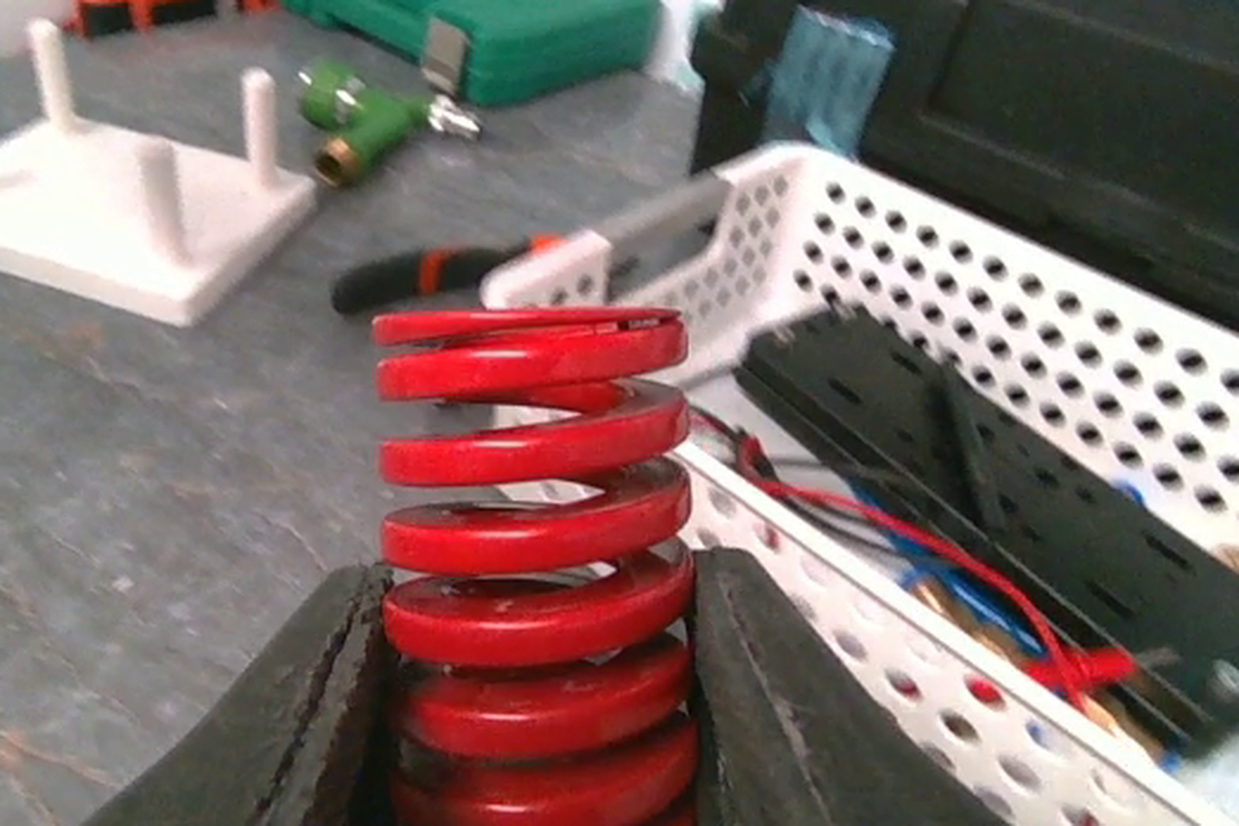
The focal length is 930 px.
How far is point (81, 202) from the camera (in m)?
0.431
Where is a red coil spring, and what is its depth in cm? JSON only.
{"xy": [547, 732], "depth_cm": 7.3}
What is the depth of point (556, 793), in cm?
7.4
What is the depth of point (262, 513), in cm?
31.5
